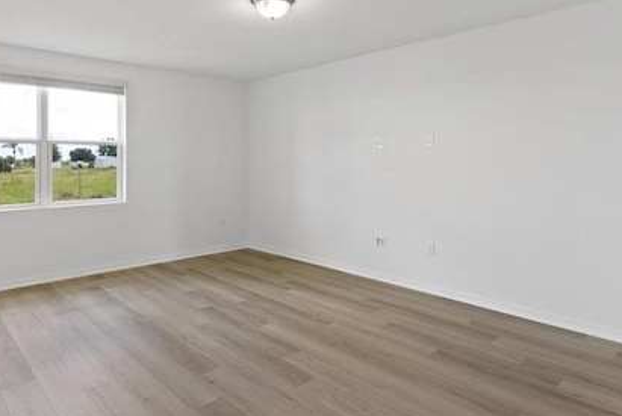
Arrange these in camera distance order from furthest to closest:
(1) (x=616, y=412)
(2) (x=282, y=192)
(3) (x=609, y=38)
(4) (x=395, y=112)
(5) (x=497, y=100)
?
(2) (x=282, y=192)
(4) (x=395, y=112)
(5) (x=497, y=100)
(3) (x=609, y=38)
(1) (x=616, y=412)

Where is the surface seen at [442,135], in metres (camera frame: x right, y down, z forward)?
(1.32, -0.76, 4.25)

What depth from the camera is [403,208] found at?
4.63 meters

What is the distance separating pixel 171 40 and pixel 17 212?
8.17 ft

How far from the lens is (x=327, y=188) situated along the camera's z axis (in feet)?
17.6

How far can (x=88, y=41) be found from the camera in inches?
153

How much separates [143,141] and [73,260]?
1.66 meters

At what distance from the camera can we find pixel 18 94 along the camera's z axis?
4110 mm

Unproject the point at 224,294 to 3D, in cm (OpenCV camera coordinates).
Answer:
(-90, 86, 425)

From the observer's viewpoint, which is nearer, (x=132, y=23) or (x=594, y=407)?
(x=594, y=407)

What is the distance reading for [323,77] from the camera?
17.3 feet

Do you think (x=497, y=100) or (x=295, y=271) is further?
(x=295, y=271)

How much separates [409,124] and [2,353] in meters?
4.11

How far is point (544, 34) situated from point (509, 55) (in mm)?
300

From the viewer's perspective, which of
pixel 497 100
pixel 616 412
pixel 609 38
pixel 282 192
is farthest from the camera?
pixel 282 192

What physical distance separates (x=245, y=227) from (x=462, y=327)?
373 centimetres

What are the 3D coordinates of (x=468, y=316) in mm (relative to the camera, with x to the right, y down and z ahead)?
(1338, 914, 3823)

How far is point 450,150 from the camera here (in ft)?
13.8

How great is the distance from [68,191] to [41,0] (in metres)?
2.41

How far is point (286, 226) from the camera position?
593 centimetres

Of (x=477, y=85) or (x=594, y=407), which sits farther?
(x=477, y=85)

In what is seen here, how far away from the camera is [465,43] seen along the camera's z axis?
4.00 meters

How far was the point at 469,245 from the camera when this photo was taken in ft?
13.6
